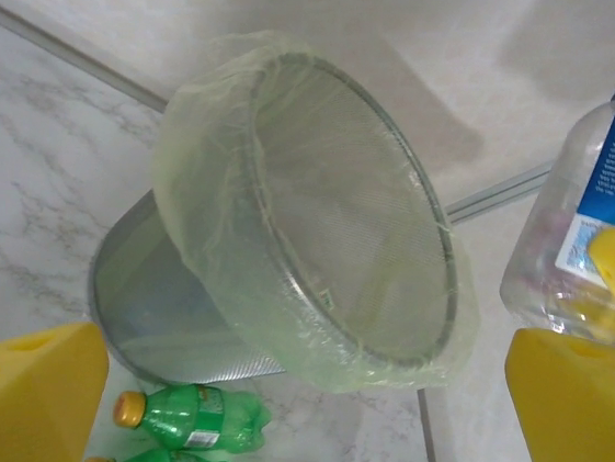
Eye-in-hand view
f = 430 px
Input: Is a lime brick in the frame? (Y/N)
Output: N
